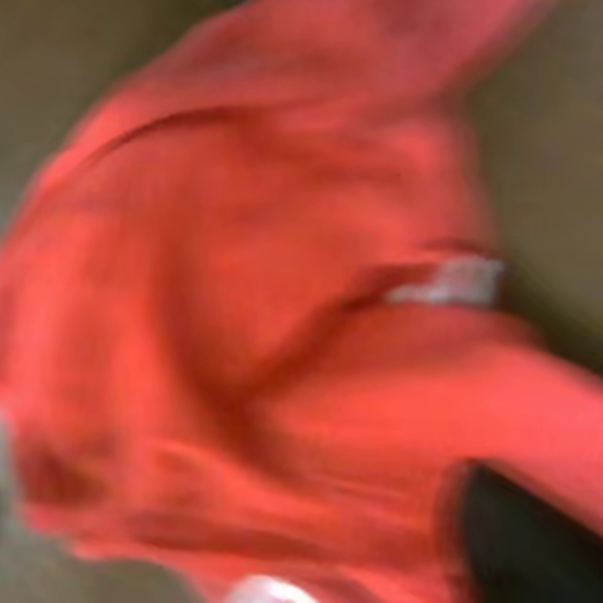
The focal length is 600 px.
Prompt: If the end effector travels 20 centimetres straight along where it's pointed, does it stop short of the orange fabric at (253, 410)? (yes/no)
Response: No

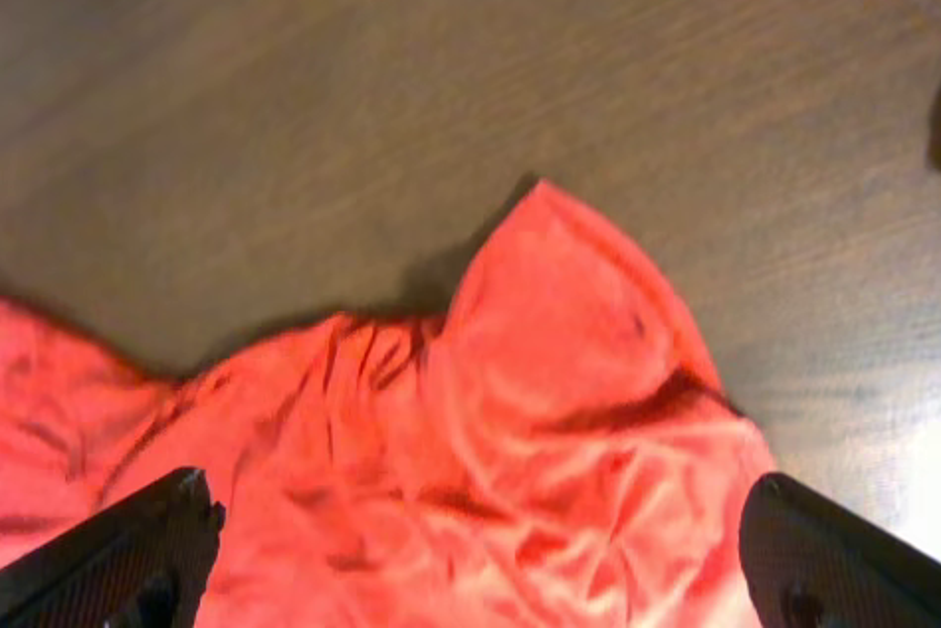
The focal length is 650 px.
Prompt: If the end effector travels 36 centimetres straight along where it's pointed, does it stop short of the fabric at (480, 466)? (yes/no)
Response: No

